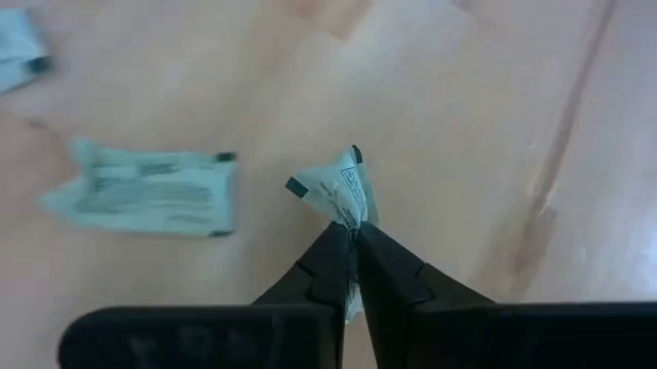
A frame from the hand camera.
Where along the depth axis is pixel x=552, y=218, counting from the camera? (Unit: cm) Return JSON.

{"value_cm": 13.4}

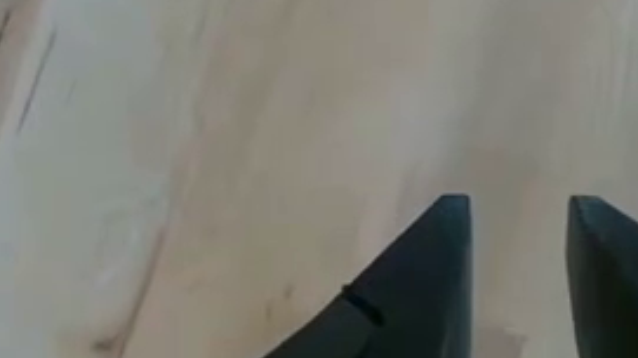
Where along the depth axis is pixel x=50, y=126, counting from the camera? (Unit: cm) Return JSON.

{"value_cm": 19.5}

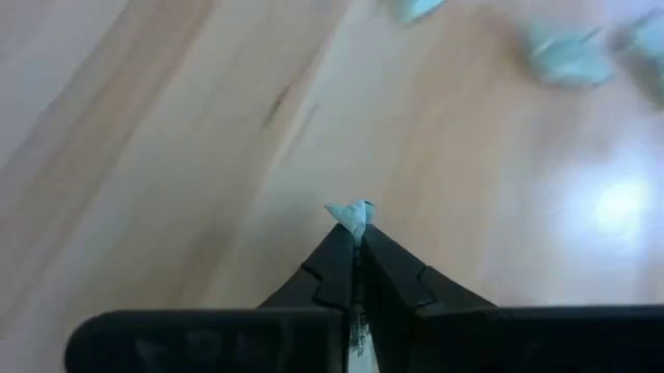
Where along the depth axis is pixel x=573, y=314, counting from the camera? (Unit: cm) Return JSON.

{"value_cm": 3.6}

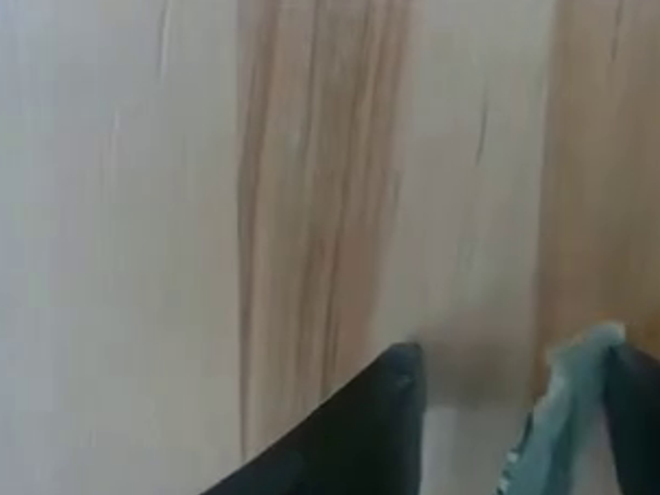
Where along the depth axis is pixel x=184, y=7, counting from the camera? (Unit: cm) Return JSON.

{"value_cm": 9.4}

